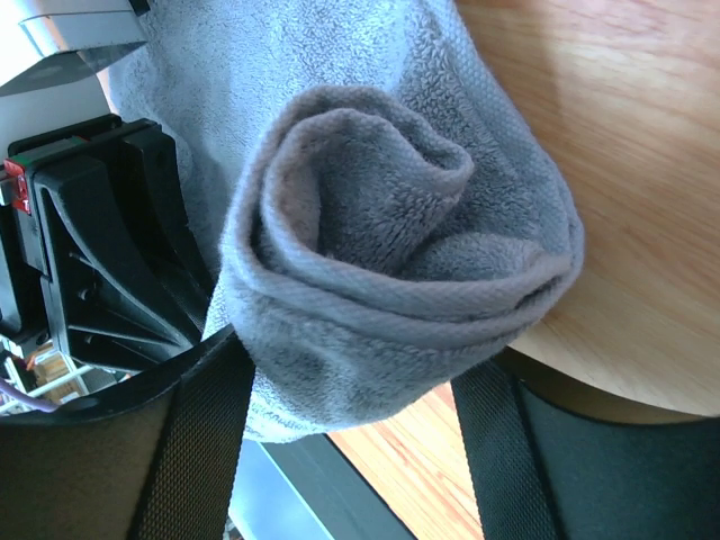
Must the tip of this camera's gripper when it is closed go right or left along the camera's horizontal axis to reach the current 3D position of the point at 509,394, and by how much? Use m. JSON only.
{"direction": "right", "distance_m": 0.035}

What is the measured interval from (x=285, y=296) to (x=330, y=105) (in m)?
0.049

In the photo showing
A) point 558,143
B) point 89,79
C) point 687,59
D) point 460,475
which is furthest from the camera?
point 460,475

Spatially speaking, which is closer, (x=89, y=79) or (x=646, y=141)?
(x=646, y=141)

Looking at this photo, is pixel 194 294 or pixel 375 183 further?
pixel 194 294

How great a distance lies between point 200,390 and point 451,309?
0.196 feet

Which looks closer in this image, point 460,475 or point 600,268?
point 600,268

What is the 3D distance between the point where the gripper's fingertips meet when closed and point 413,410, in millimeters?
73

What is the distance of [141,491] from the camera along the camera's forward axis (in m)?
0.072

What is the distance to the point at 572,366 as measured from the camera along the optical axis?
5.01 inches

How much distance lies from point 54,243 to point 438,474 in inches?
7.54

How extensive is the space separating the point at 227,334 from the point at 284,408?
26 millimetres

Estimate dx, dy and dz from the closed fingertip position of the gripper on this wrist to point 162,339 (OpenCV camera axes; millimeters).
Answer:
(-87, 12, 49)

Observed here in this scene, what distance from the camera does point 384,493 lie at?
26.0cm

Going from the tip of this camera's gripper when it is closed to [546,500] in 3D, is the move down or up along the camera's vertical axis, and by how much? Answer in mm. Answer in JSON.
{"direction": "down", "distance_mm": 22}

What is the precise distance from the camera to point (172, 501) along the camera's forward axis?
0.085 meters

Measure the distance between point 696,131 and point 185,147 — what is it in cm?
19.1

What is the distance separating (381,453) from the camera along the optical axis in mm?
242

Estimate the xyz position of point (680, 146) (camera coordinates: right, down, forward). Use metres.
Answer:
(0.066, -0.025, 0.088)

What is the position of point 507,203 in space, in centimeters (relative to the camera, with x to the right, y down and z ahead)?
(3.8, -1.6, 10.9)

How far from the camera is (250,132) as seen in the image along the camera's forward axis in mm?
169

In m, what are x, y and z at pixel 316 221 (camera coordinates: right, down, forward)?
(-0.010, -0.012, 0.109)

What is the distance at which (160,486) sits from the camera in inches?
3.13

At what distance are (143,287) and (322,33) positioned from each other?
12.5 cm

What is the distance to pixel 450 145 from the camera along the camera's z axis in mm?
106

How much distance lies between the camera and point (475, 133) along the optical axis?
0.109 m

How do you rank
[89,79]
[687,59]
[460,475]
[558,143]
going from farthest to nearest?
[460,475] > [89,79] > [558,143] > [687,59]
